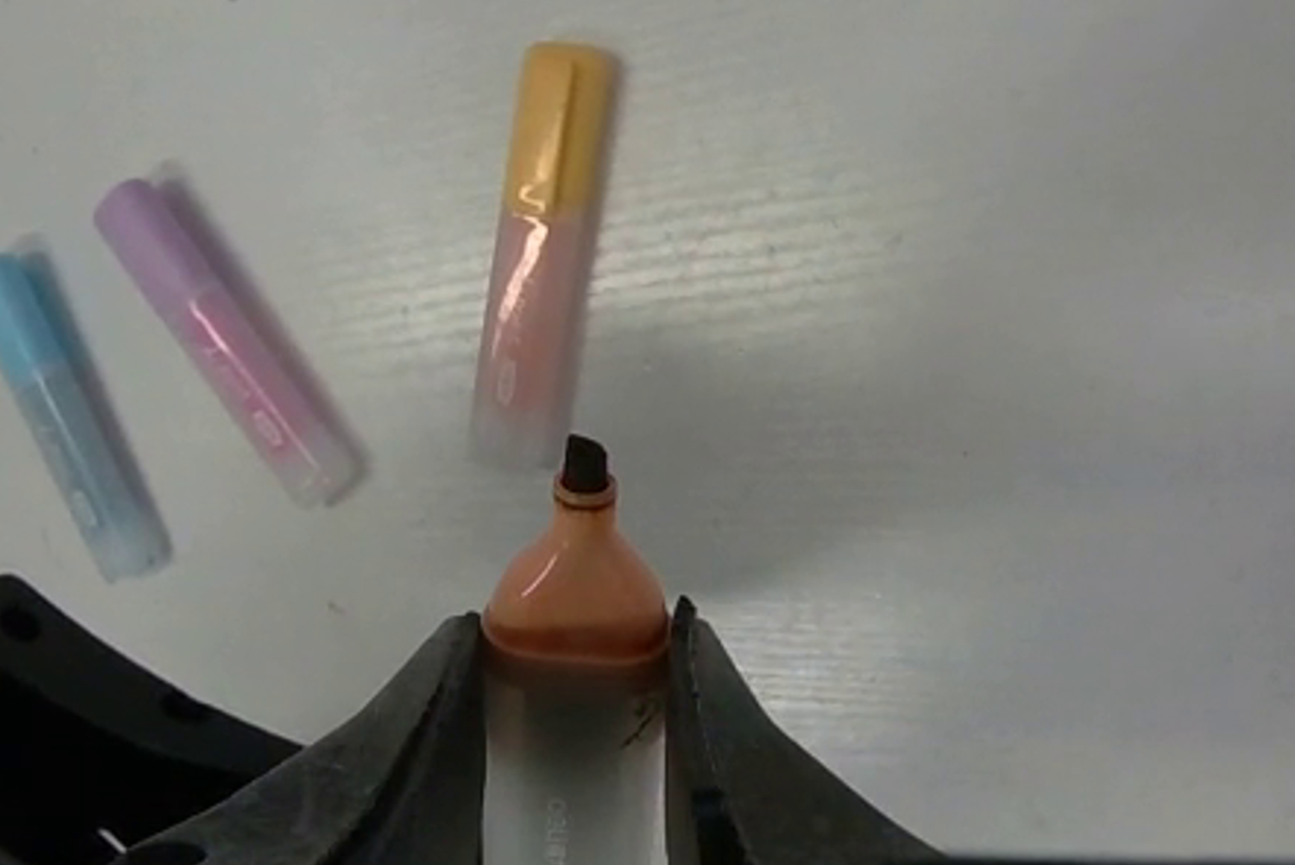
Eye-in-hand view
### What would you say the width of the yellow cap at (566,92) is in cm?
~2.5 cm.

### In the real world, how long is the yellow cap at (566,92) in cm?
~4.4 cm.

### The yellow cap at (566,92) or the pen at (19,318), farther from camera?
The pen.

